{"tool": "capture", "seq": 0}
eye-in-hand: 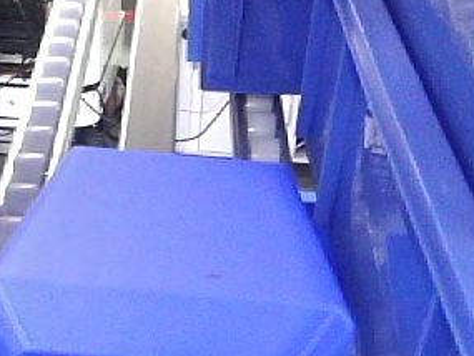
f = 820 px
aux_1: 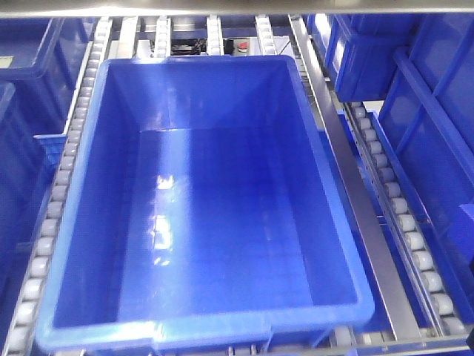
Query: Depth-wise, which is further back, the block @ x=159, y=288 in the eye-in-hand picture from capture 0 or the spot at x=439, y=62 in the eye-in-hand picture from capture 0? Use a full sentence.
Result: Looking at the block @ x=159, y=288 in the eye-in-hand picture from capture 0 and the spot at x=439, y=62 in the eye-in-hand picture from capture 0, the one further back is the spot at x=439, y=62 in the eye-in-hand picture from capture 0.
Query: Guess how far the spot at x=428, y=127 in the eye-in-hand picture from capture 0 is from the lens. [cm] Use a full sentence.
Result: Seen from the camera, the spot at x=428, y=127 in the eye-in-hand picture from capture 0 lies at a depth of 34.4 cm.
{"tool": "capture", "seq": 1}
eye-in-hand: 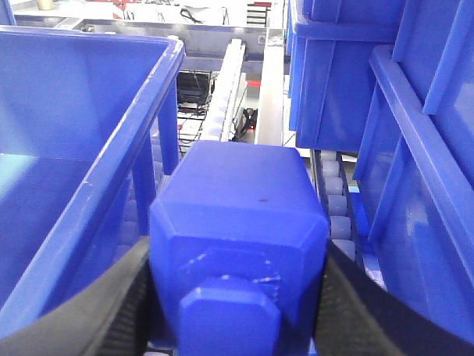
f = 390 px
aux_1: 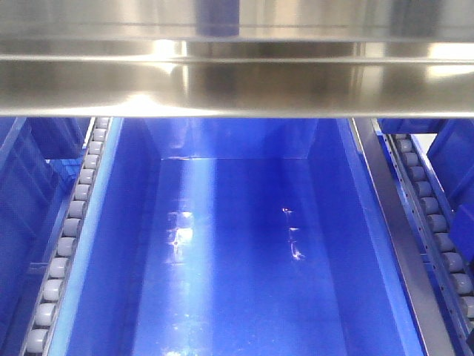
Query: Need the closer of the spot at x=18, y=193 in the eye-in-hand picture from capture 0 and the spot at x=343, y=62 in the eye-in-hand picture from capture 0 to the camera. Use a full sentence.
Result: Between the spot at x=343, y=62 in the eye-in-hand picture from capture 0 and the spot at x=18, y=193 in the eye-in-hand picture from capture 0, the nearer to the camera turns out to be the spot at x=343, y=62 in the eye-in-hand picture from capture 0.
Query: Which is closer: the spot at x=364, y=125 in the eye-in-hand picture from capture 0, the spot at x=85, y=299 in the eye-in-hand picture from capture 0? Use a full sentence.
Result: Between the spot at x=364, y=125 in the eye-in-hand picture from capture 0 and the spot at x=85, y=299 in the eye-in-hand picture from capture 0, the one more in the foreground is the spot at x=85, y=299 in the eye-in-hand picture from capture 0.
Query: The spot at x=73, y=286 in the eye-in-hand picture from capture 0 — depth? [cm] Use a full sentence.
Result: The photo places the spot at x=73, y=286 in the eye-in-hand picture from capture 0 at a depth of 9.5 cm.
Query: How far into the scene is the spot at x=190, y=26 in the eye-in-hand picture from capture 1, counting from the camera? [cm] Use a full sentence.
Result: Looking through the camera, the spot at x=190, y=26 in the eye-in-hand picture from capture 1 is about 89.5 cm away.
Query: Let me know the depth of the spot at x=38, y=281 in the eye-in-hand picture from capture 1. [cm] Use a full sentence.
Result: The estimated depth of the spot at x=38, y=281 in the eye-in-hand picture from capture 1 from the camera is 18.2 cm.
